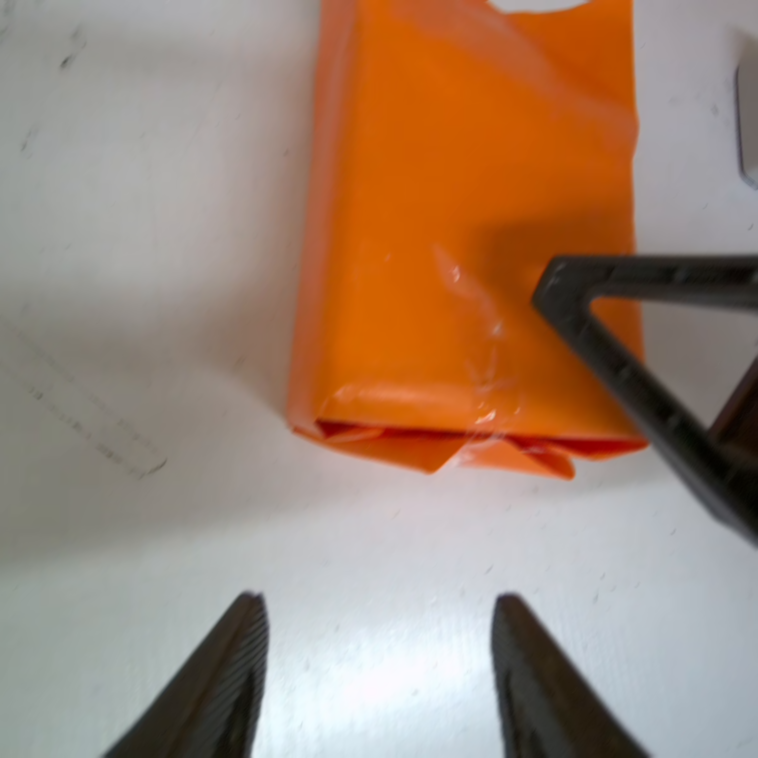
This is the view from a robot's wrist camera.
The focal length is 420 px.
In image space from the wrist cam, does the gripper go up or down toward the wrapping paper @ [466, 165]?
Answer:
up
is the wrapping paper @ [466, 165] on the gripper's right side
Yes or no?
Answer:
yes
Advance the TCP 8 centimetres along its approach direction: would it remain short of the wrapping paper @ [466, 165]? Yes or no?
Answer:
yes
